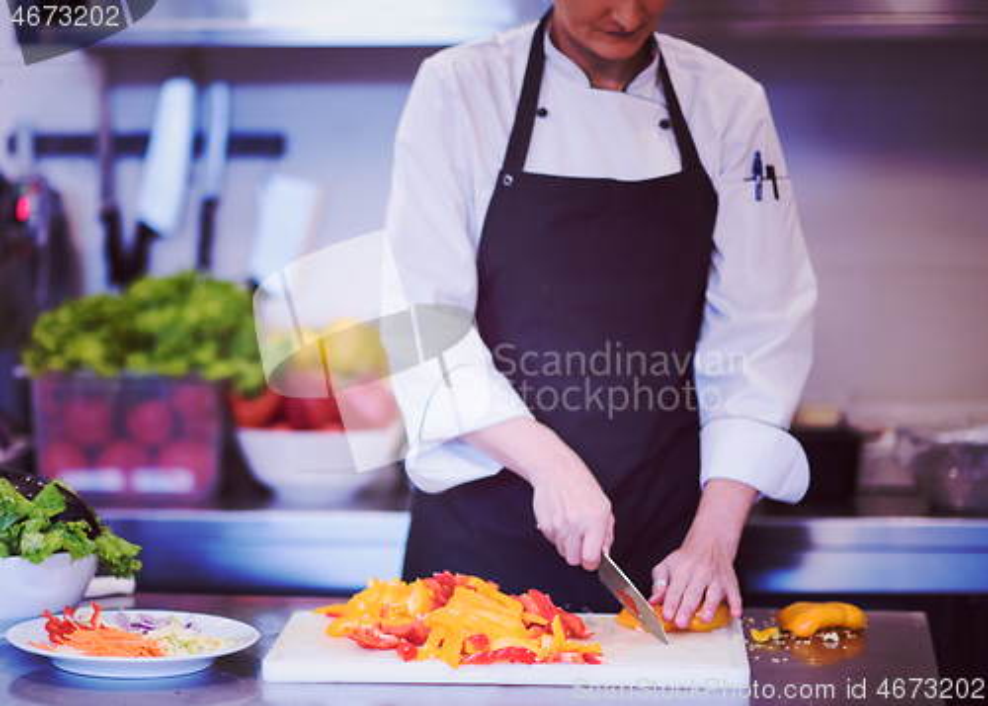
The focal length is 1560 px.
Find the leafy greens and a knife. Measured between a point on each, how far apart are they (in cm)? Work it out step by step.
Leafy greens: pixel (155, 333), depth ≈ 242.8 cm
Knife: pixel (164, 171), depth ≈ 270.1 cm
Offset across the image ≈ 28.6 cm
Depth offset = 270.1 - 242.8 = 27.3 cm
Straight-line distance = √(offset across the image² + depth offset²) = √(28.6² + 27.3²) = 39.5 cm
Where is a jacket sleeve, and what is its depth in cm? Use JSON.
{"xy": [441, 281], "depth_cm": 188.2}
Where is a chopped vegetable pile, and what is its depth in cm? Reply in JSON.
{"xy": [461, 623], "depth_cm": 162.7}
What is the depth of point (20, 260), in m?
2.694
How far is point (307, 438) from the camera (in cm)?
239.7
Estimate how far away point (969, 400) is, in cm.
264.3
